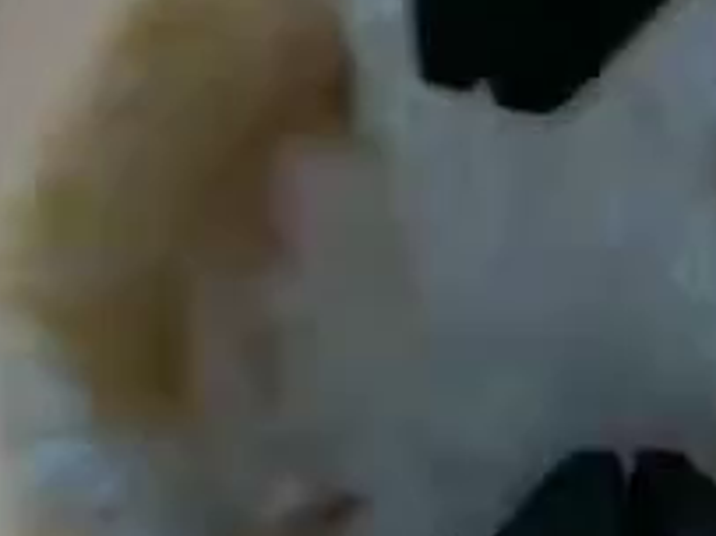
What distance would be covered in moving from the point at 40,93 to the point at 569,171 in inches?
3.95

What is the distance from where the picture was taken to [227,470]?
0.111 metres

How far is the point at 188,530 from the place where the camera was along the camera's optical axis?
11.1cm

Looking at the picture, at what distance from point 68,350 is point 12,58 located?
0.076 meters

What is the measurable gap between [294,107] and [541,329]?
3.1 centimetres

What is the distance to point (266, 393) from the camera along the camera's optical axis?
0.110m

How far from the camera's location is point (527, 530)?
8.2 cm

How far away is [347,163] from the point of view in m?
0.106

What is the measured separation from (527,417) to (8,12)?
4.30 inches

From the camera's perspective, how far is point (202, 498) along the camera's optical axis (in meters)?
0.111

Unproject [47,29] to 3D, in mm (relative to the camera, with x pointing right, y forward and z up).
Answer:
(-43, 174, 34)

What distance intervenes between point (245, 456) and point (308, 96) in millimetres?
34

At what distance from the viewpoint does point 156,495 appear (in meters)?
0.112

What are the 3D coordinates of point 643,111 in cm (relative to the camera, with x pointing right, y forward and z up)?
(2.5, 9.7, 1.3)

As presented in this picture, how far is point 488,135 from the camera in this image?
10.0 centimetres

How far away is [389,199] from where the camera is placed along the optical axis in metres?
0.104

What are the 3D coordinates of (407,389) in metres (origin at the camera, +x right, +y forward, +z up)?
(0.005, 0.105, -0.011)
